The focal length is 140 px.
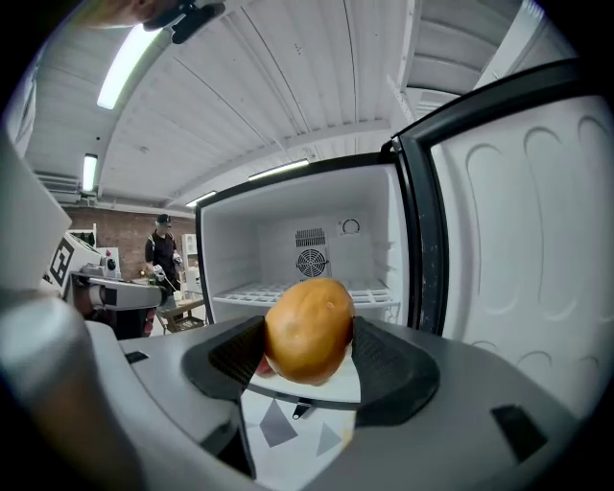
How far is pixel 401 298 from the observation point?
0.18m

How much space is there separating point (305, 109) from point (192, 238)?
4.18 metres

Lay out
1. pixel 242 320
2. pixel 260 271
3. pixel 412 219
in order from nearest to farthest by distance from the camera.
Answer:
pixel 242 320 < pixel 412 219 < pixel 260 271

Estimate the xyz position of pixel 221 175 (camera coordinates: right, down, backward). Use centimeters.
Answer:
(-172.0, -137.5, -247.1)

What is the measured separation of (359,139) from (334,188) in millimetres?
2690

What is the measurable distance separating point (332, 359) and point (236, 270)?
340 millimetres

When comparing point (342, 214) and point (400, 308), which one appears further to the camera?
point (342, 214)

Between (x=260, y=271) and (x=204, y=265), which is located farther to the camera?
(x=260, y=271)

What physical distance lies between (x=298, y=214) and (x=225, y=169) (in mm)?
2848

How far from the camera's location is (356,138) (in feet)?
6.86

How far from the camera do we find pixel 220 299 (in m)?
0.27

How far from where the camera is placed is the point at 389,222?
0.674 feet

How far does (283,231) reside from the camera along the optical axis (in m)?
0.44

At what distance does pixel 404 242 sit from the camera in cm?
17.2

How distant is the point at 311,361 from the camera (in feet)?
0.23

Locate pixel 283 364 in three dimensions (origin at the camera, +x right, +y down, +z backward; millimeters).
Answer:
(-15, 73, -73)

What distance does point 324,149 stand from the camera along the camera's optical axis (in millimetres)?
2395

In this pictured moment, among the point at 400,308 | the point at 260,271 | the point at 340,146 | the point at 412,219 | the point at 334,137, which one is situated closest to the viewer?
the point at 412,219

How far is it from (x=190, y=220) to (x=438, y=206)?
5225 mm

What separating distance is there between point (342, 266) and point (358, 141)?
2.71m

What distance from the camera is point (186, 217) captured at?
11.699 feet

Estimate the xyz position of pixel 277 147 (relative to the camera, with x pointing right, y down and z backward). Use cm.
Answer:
(-49.5, -160.3, -208.5)
